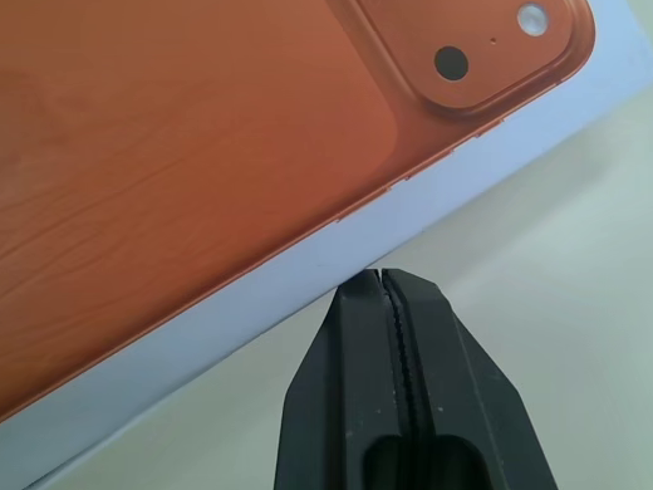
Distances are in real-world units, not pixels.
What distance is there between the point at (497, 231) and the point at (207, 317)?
93 mm
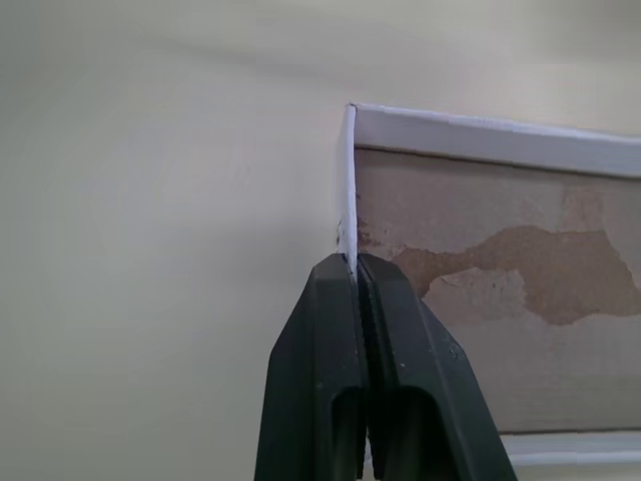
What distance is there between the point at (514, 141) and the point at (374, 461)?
99 mm
